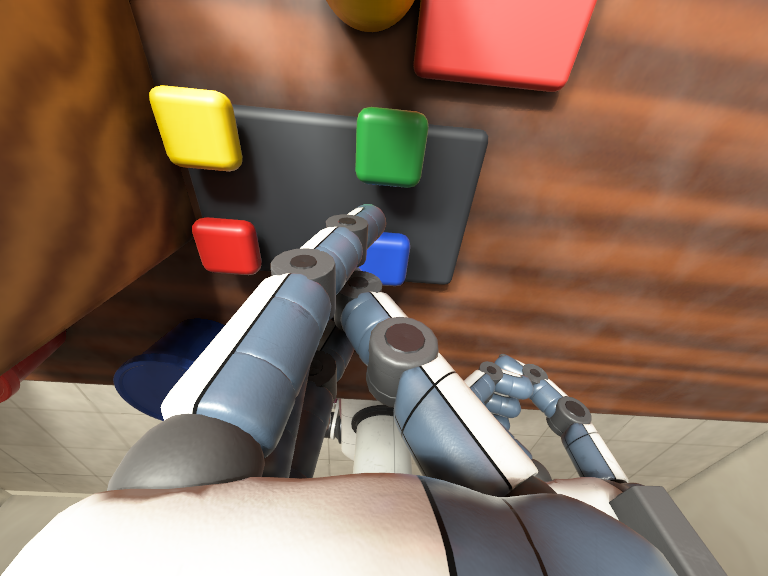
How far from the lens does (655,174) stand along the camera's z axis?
0.216m

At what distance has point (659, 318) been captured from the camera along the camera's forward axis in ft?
0.979

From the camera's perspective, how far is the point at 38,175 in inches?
4.93

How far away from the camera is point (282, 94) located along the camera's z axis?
18.9cm

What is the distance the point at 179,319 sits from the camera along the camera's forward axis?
304mm

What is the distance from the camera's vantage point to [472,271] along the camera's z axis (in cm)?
26.7

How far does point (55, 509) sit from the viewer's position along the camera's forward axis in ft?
8.309

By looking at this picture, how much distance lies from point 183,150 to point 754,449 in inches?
136.83

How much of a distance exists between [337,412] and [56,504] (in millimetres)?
3612

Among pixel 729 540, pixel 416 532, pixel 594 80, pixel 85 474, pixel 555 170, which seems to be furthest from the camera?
pixel 85 474

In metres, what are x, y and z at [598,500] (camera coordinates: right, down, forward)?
(0.097, 0.096, 0.125)

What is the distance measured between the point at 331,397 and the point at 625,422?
2.533m

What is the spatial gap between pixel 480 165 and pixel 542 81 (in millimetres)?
58

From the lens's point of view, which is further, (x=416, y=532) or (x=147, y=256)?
(x=147, y=256)

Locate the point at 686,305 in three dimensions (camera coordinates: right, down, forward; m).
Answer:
(0.317, 0.018, 0.288)

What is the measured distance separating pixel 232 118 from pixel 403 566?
21.5cm

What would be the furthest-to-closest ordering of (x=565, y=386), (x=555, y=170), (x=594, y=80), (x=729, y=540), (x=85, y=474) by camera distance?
1. (x=85, y=474)
2. (x=729, y=540)
3. (x=565, y=386)
4. (x=555, y=170)
5. (x=594, y=80)

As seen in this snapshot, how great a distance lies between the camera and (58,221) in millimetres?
134

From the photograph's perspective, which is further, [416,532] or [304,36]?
[304,36]

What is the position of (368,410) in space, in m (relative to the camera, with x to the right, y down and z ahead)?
(-0.045, 0.357, 0.802)

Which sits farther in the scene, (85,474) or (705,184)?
(85,474)

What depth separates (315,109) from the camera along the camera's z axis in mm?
194

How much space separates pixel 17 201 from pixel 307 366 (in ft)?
0.533
